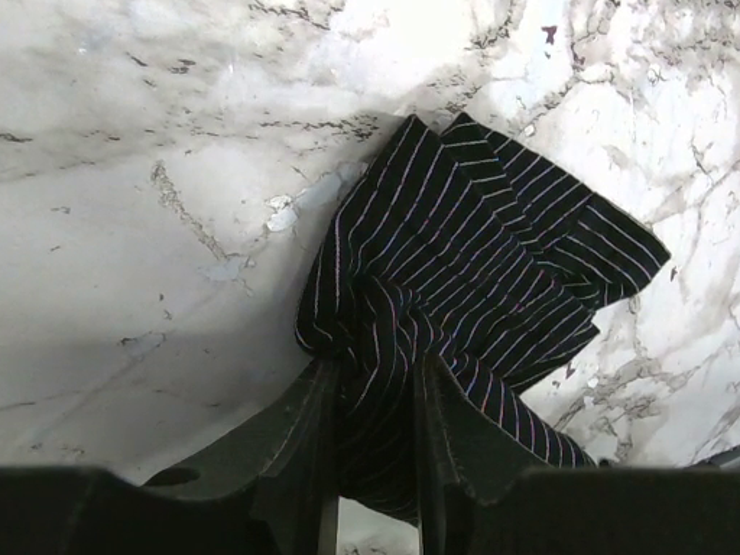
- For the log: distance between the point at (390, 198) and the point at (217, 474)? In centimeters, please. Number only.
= 9.1
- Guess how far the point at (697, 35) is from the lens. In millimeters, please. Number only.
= 212
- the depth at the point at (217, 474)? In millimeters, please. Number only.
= 72
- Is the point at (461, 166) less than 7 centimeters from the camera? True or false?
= False.
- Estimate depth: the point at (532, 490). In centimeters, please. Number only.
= 3.3
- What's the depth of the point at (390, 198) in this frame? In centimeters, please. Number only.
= 14.7
